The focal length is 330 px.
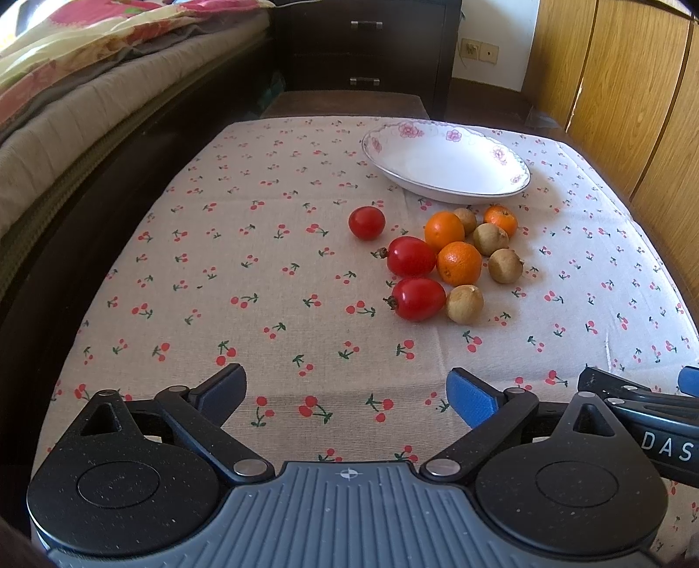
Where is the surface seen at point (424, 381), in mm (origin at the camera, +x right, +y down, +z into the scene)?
(45, 51, 187)

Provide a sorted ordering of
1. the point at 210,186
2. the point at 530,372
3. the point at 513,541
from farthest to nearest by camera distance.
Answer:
the point at 210,186 → the point at 530,372 → the point at 513,541

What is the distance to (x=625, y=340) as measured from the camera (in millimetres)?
199

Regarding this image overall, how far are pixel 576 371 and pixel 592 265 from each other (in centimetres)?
13.1

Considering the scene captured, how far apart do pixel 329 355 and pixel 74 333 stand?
0.218m

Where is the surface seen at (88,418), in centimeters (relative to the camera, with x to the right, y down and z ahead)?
(-7.3, 3.4, 6.5)

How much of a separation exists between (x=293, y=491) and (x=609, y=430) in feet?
0.266

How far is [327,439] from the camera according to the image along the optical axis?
0.536ft

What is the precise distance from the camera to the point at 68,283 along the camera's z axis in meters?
0.207

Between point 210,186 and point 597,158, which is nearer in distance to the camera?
point 210,186

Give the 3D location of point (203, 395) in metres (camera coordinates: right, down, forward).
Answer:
(-0.049, 0.034, 0.100)

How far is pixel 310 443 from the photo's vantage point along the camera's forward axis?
162mm

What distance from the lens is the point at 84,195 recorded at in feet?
0.716

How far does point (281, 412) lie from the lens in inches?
6.79

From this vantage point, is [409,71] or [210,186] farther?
[409,71]

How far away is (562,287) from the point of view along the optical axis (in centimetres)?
23.6

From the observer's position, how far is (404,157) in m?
0.349

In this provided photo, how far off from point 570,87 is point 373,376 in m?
1.234

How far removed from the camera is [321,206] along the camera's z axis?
0.291m

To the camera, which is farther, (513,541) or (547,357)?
(547,357)

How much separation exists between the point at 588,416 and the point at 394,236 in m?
0.217

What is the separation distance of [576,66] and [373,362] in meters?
1.227

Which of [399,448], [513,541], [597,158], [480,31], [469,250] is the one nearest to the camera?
[513,541]
